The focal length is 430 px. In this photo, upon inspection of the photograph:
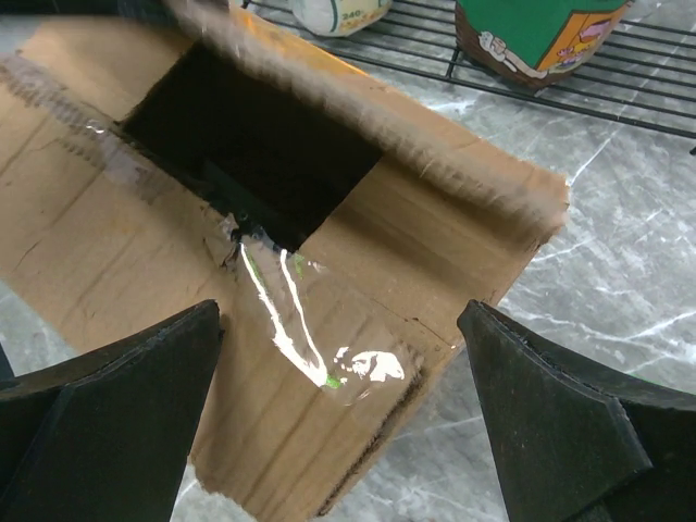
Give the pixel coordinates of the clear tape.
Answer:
[285,315]

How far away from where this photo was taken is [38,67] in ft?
0.64

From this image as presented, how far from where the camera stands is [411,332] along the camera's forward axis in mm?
148

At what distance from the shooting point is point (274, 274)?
0.15 m

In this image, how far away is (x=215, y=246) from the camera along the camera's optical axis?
0.522 feet

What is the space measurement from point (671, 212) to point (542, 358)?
12.76 inches

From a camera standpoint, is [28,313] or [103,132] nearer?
[103,132]

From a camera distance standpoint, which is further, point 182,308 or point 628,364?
point 628,364

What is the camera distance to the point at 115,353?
0.10 m

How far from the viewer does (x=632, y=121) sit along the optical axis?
35.3 centimetres

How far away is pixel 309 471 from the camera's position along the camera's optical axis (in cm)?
13.7

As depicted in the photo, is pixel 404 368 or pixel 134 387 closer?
pixel 134 387

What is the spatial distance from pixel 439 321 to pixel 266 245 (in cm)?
6.8

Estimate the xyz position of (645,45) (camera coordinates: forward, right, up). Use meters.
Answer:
(0.377, 0.258, 0.191)

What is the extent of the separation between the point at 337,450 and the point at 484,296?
0.235ft

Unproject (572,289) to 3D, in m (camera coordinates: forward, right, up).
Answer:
(0.325, 0.165, -0.024)

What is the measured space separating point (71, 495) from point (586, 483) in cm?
8.9

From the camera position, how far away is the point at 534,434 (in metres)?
0.09
